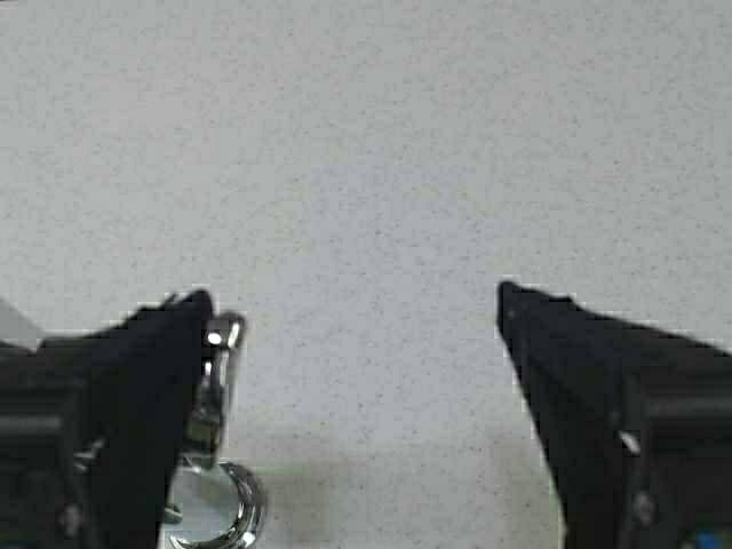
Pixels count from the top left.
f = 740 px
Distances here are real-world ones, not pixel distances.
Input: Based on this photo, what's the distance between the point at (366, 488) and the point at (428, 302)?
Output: 107 mm
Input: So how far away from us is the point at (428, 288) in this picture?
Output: 417 mm
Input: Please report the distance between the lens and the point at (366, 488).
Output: 365 mm
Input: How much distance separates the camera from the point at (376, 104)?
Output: 492 mm
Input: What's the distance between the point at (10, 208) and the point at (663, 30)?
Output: 451 mm
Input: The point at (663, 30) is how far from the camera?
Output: 478 mm
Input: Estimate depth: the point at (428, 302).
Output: 412 mm
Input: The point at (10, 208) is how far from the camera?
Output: 490 mm
